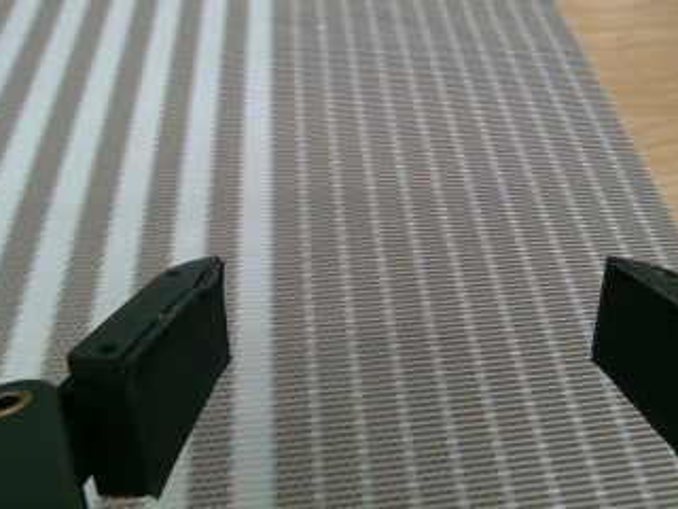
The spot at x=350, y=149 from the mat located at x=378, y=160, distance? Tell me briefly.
Just about 0.012 metres.
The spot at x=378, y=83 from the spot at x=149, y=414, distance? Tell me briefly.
Just about 0.175 metres.
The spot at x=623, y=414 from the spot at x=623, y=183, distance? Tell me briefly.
Just about 0.093 metres.
